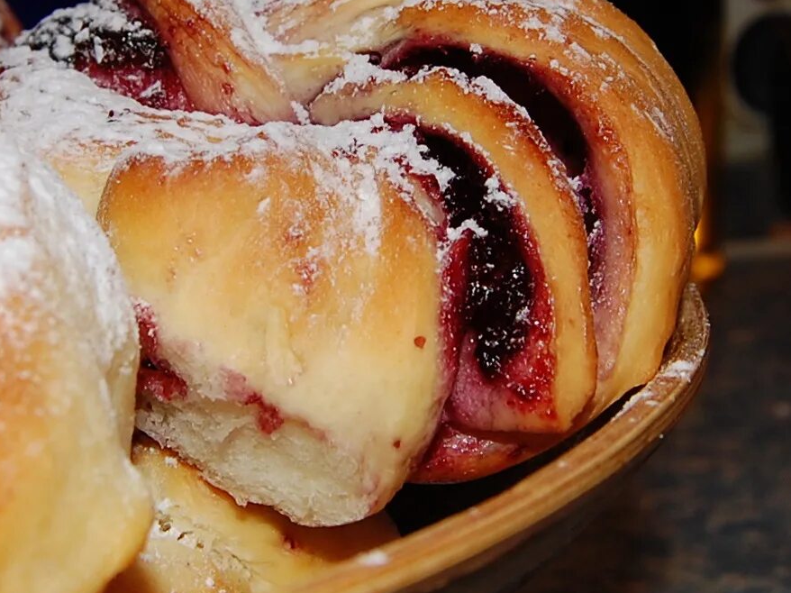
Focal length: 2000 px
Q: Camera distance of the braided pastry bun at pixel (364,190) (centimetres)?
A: Close to 29.6 centimetres.
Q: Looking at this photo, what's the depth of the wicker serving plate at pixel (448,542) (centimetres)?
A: 25.9 centimetres, roughly.
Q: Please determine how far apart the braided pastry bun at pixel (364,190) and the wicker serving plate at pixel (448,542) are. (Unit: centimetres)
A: About 5.9 centimetres.
